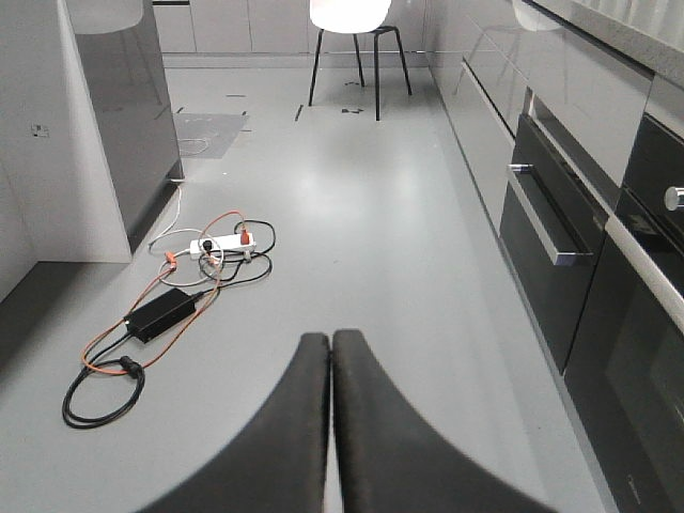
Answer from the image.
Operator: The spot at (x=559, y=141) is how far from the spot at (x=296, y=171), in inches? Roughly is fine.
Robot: roughly 53 in
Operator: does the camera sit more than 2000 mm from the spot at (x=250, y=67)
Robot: yes
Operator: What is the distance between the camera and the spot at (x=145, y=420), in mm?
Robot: roughly 1227 mm
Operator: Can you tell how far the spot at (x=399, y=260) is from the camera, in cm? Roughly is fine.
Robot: roughly 177 cm
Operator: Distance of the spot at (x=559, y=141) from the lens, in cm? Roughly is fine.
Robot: roughly 120 cm
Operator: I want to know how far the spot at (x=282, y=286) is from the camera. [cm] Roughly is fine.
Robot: roughly 165 cm
